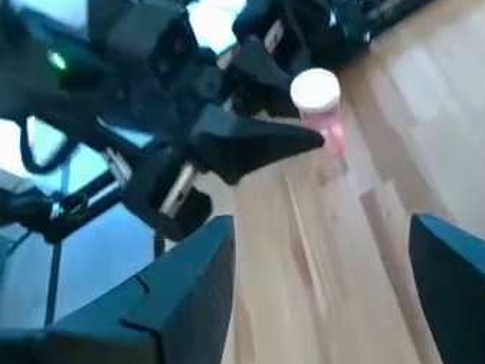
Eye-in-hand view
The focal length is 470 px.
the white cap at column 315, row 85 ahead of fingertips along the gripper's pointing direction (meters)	0.179
